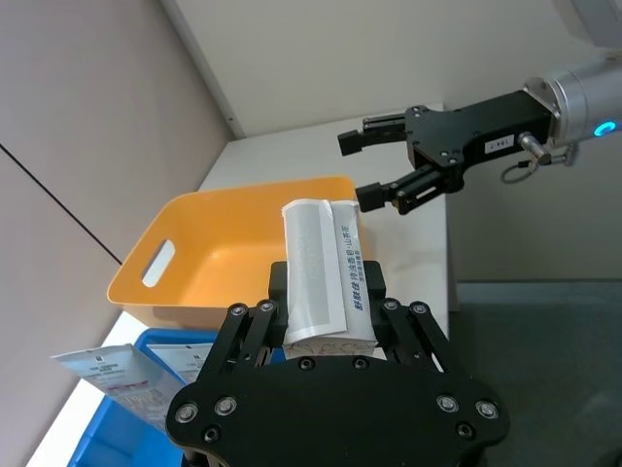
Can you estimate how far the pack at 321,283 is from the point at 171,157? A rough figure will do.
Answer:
~30 inches
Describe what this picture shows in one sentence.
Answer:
A black robot gripper holds a white package with printed text in front of an orange bin on a white table, with a second robot arm at the right and a blue bin holding packets at the lower left.
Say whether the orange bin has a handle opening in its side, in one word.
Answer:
Yes
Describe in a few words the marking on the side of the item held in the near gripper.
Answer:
Blue printed characters
